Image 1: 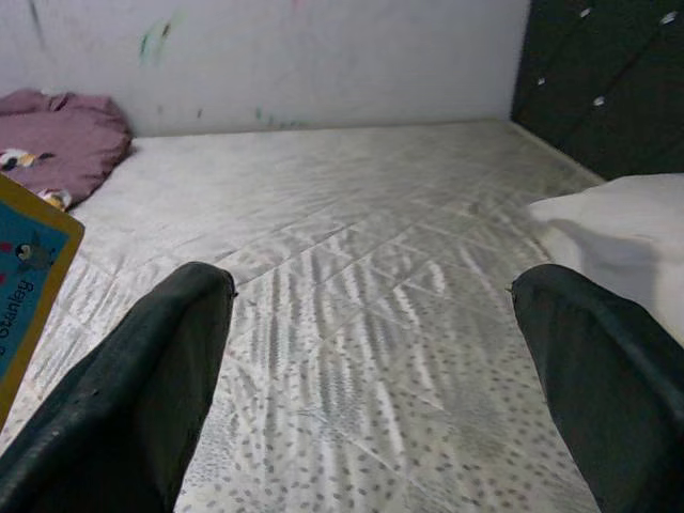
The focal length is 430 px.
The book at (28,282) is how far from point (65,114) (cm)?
123.4 cm
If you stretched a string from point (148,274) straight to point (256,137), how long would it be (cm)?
71.8 cm
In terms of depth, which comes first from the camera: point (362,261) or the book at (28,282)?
the book at (28,282)
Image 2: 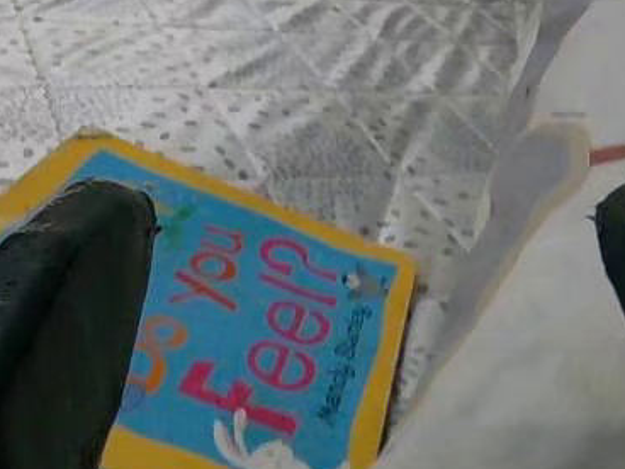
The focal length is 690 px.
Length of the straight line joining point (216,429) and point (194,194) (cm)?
13.5 cm
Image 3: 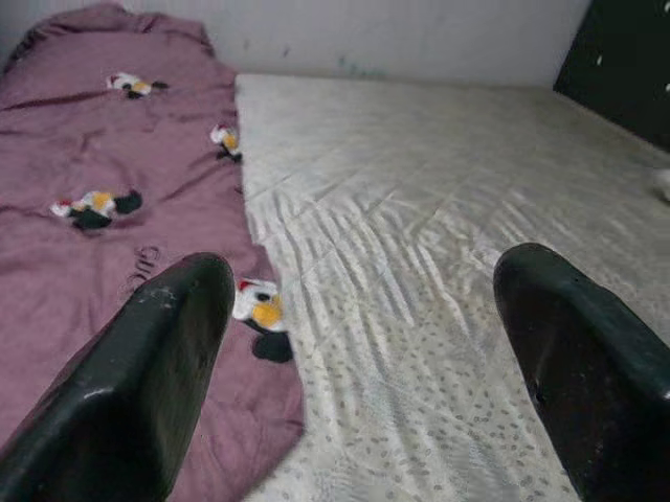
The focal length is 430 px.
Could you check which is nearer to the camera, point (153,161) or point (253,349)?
point (253,349)
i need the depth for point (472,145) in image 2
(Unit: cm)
48.1 cm
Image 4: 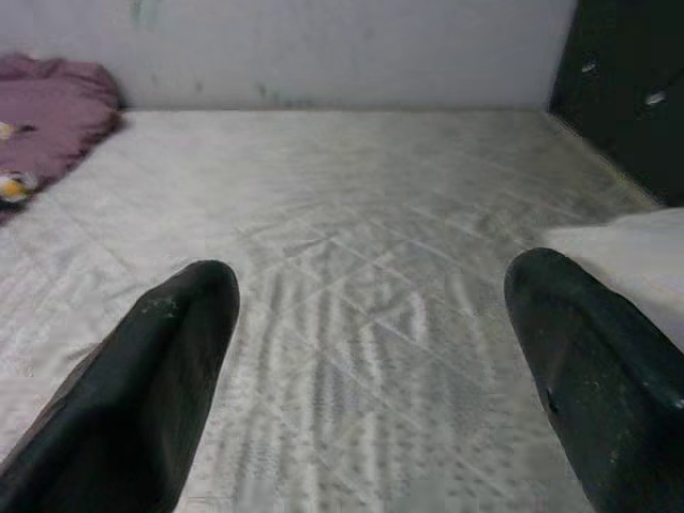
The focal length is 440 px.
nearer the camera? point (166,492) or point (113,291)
point (166,492)
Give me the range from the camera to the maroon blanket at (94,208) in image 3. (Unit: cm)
62.7 cm
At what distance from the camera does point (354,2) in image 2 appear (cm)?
66.0 cm
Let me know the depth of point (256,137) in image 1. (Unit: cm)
134.8 cm
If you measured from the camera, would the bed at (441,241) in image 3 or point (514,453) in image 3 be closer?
point (514,453) in image 3
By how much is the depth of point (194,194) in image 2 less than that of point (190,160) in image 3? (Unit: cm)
42.3 cm
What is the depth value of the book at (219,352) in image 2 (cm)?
28.1 cm
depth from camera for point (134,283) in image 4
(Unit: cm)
66.0 cm
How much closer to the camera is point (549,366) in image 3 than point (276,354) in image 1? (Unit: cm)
50.5 cm
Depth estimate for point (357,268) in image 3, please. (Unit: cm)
65.1 cm
